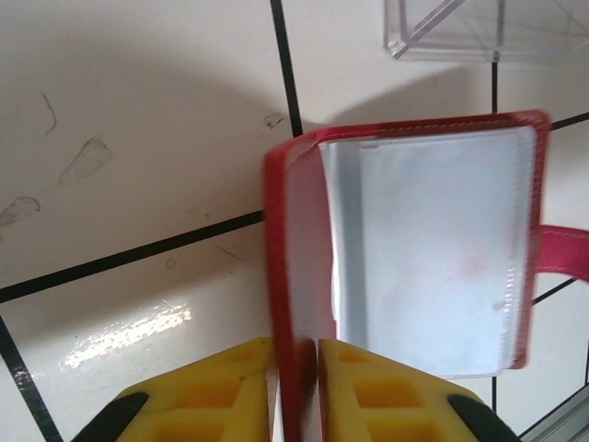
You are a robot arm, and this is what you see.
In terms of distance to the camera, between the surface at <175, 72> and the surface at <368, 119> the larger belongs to the surface at <368, 119>.
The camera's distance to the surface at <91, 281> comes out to 106 millimetres.
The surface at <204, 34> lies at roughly 105 millimetres from the camera.
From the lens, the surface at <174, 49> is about 103 millimetres away.
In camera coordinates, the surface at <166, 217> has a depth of 112 millimetres.
